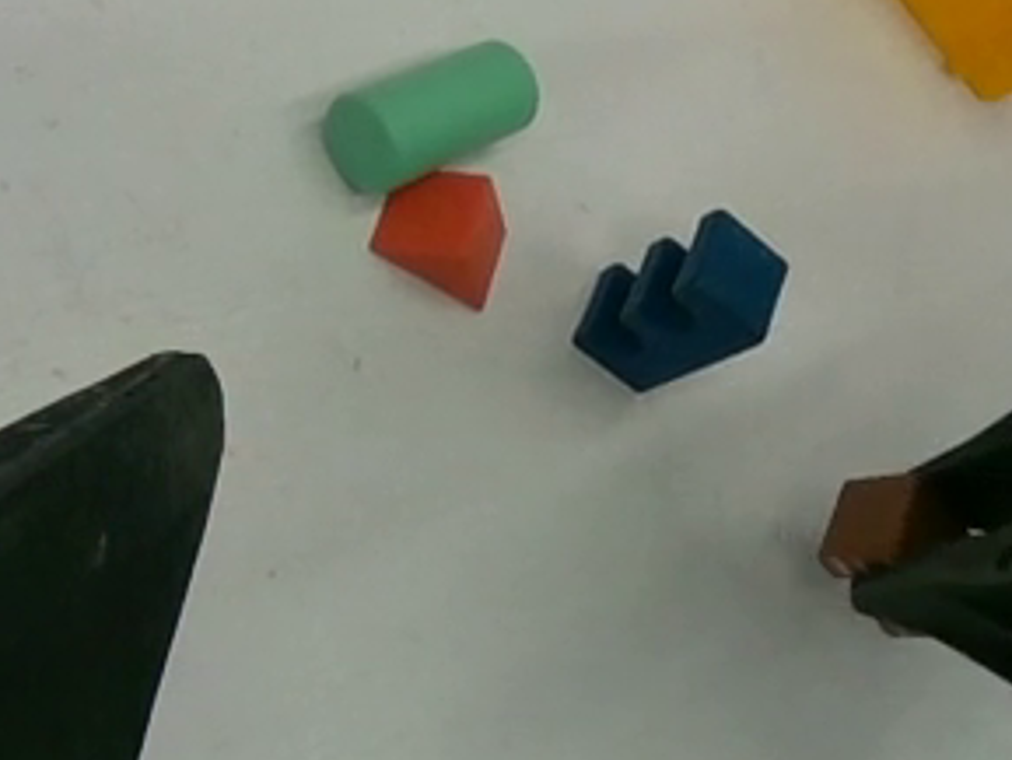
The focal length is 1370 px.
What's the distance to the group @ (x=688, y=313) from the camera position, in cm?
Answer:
39.8 centimetres
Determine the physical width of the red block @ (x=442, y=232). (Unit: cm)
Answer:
3.5 centimetres
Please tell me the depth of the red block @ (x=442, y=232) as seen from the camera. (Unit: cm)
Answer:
38.7 centimetres
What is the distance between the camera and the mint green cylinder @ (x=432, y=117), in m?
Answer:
0.381 metres
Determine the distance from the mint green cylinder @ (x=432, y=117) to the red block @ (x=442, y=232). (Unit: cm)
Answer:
3.3 centimetres
